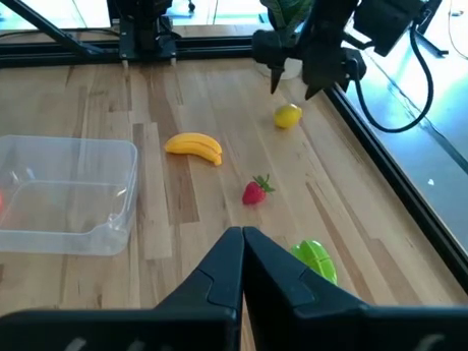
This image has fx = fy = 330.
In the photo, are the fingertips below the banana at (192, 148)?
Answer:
yep
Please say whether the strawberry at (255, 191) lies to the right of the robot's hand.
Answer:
yep
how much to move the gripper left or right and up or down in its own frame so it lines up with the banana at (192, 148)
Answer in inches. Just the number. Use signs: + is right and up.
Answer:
[-1.6, -3.0]
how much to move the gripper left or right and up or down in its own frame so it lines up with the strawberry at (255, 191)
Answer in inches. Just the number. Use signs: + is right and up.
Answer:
[2.1, -4.9]
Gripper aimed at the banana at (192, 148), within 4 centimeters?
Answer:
nope
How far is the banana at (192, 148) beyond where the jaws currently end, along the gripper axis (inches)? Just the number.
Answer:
16.9
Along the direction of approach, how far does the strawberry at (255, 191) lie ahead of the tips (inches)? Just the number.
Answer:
13.9
